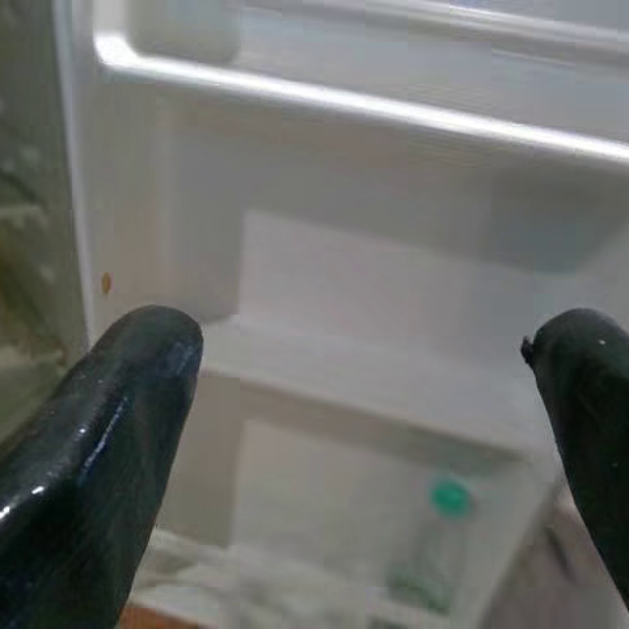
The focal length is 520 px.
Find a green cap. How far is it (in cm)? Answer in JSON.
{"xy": [450, 497], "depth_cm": 40.5}
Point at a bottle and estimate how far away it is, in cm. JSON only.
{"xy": [421, 579], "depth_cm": 46.4}
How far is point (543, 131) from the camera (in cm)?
24.3
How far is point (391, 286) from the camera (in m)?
0.341
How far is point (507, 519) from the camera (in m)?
0.387
